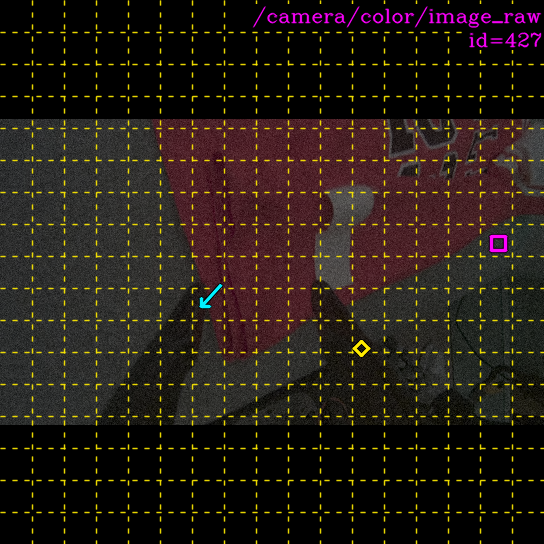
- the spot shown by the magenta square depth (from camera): 30.4 centimeters
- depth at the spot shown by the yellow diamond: 7.8 centimeters
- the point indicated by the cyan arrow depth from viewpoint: 9.2 centimeters
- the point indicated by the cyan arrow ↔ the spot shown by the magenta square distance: 35.0 centimeters
